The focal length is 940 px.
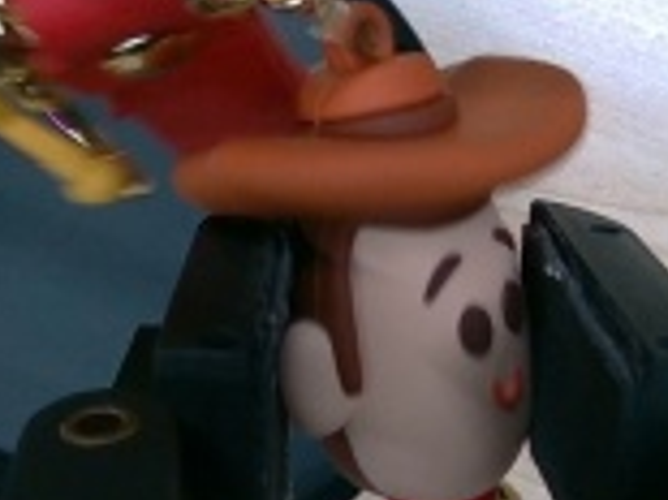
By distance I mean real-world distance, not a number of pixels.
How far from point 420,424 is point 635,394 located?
0.079 feet

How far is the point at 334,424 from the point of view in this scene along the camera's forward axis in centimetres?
9.2

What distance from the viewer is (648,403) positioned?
2.85 inches

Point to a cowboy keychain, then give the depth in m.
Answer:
[420,355], 0.089 m

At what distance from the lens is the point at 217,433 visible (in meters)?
0.076

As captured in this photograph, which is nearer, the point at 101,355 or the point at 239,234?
the point at 239,234

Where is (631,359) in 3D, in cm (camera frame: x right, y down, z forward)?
(2.4, 0.9, 7.5)

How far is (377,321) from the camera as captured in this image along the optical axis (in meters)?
0.089

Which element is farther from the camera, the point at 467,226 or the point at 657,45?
the point at 657,45

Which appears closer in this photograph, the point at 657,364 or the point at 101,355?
the point at 657,364

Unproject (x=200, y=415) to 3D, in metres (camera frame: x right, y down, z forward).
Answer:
(-0.011, 0.013, 0.075)

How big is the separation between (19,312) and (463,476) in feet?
0.550

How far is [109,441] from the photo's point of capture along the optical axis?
0.231ft

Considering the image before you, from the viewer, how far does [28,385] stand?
0.233m

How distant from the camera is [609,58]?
224mm

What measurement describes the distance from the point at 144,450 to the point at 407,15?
0.176 m

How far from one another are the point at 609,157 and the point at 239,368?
16.9cm

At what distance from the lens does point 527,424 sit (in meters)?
0.096
